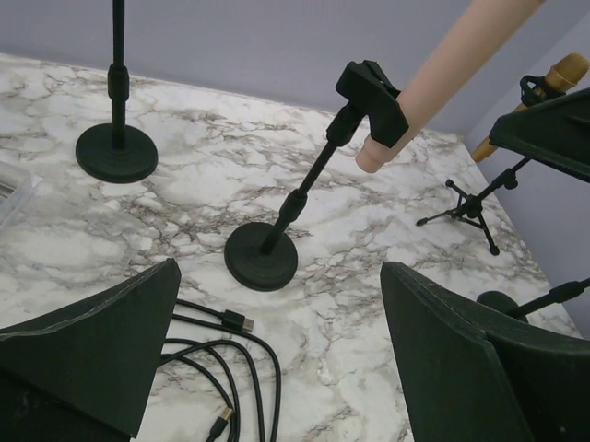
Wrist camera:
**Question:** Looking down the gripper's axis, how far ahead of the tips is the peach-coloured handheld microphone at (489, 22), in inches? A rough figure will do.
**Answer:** 6 in more.

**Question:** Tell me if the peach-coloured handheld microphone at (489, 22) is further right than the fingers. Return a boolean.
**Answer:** True

